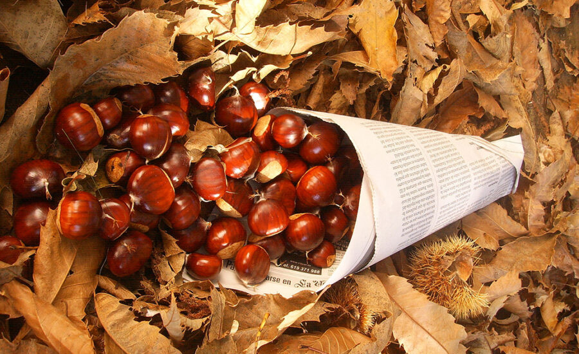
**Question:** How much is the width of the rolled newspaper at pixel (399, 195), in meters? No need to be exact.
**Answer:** Maybe 0.09 meters.

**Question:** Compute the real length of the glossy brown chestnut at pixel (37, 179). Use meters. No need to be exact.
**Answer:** Roughly 0.03 meters at its longest.

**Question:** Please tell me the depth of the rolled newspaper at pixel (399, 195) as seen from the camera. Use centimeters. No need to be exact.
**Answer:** 31 centimeters or so.

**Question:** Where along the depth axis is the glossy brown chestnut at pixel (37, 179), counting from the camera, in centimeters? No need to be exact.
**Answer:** I'd estimate 27 centimeters.

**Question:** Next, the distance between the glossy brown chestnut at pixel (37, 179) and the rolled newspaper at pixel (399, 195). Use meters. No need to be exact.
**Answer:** roughly 0.21 meters

